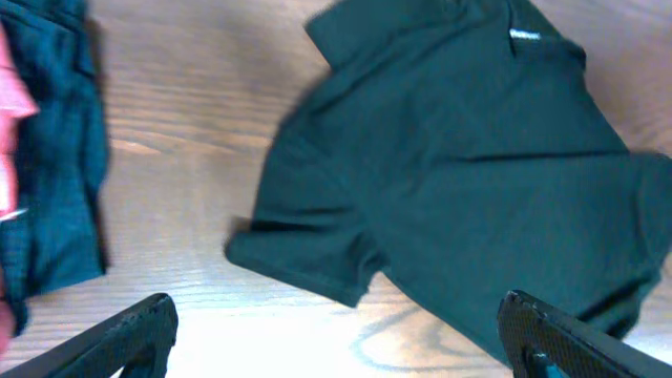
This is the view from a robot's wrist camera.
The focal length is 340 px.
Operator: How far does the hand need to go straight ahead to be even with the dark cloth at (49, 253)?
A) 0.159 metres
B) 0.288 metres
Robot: A
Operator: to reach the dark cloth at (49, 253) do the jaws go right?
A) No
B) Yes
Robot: A
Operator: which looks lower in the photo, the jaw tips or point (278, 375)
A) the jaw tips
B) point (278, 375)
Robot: B
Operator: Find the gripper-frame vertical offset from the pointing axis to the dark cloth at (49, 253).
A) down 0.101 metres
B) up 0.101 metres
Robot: A
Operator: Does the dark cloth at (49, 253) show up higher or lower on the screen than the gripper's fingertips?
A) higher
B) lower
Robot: A
